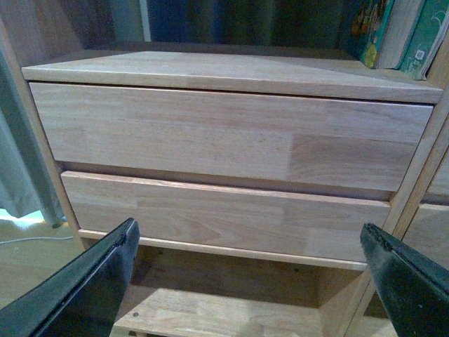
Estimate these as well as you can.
(1) From the camera, how far is the teal book @ (432, 24)?
Solution: 14 inches
(2) How much should the claw move across and up or down to aim at the teal book @ (432, 24)?
Solution: 10 inches right; 2 inches up
